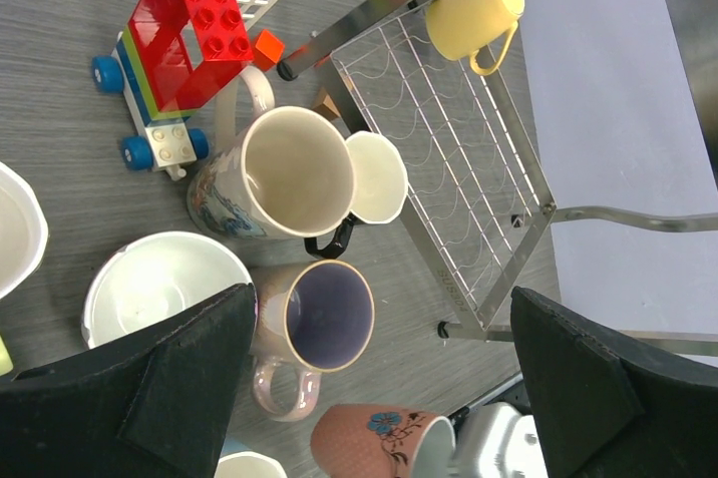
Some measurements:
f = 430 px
Question: The light blue cup at (240, 458): left or right of the hand? Answer in a sentence.
Answer: The answer is left.

Question: How far do I need to slide sideways to line up with the pink mug at (375, 440)? Answer in a sentence.
Answer: It comes to 8 mm to the left.

Question: Along the line the hand is pointing, how far ahead of the fingertips does the pink mug at (375, 440) lie? Tell me briefly.
Answer: Roughly 11 mm ahead of the tips.

